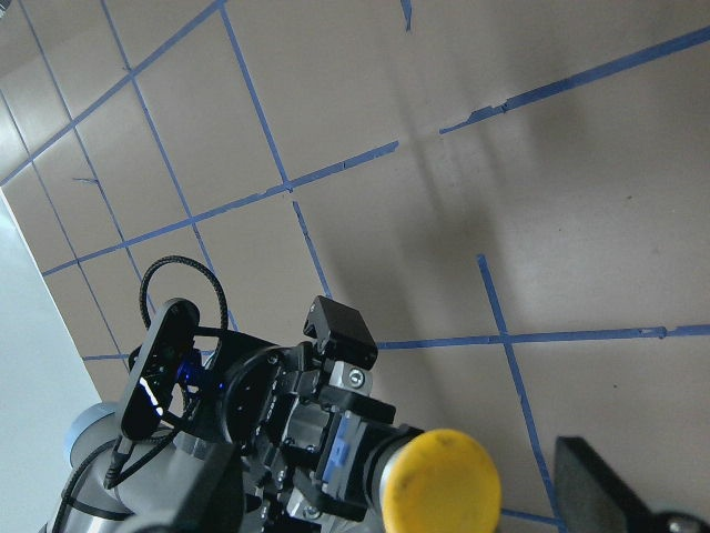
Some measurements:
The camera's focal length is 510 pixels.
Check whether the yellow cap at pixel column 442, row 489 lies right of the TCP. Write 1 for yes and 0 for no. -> 1
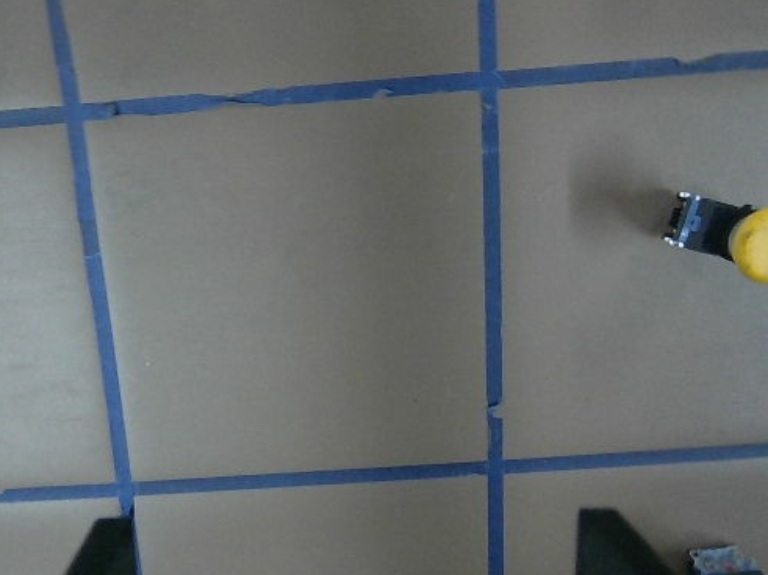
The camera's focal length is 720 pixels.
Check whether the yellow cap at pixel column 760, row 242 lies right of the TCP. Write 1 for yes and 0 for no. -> 1
